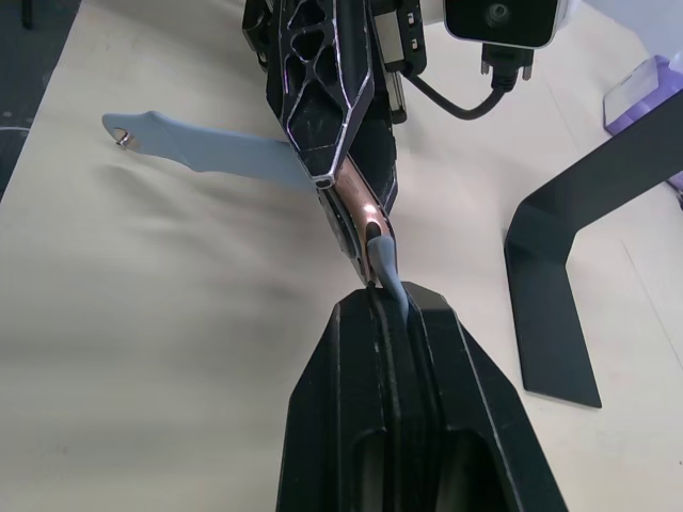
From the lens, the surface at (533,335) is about 23.7 cm away.
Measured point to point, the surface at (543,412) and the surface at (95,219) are 22.4 cm apart.
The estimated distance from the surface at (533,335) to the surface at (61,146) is 24.5 cm.
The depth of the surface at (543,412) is 21.5 cm.
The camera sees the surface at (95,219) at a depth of 15.2 cm.
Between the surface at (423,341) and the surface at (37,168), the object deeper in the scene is the surface at (37,168).
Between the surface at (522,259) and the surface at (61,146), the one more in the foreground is the surface at (61,146).
